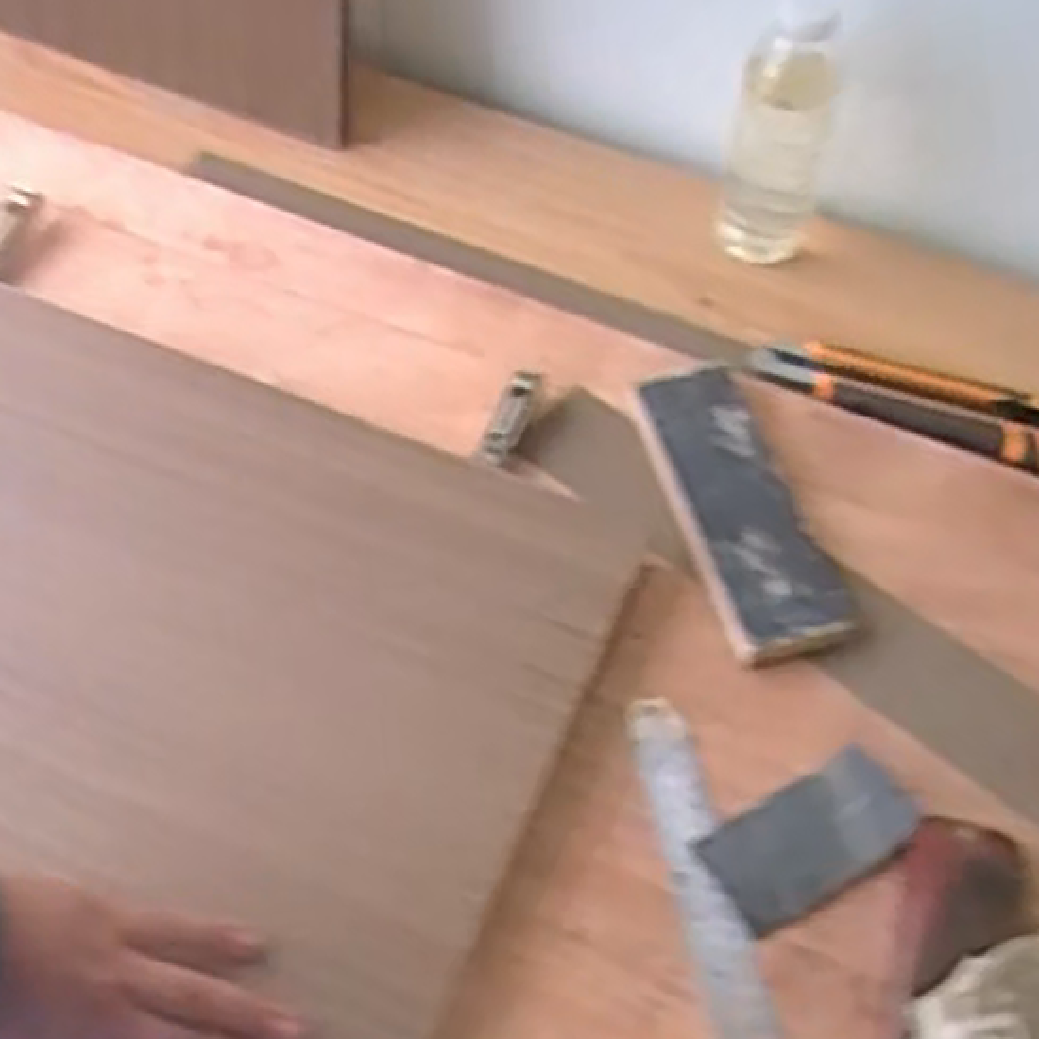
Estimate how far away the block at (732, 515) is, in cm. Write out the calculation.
Opposite edges: (683, 371), (806, 655)
Real span ≈ 16.7 cm
Span in the image = √((806 - 683)² + (655 - 371)²) = 309 px
Focal length ≈ 1480 px
Depth = focal length × real span / span in the image = 1480 × 16.7 / 309 = 80.0 cm
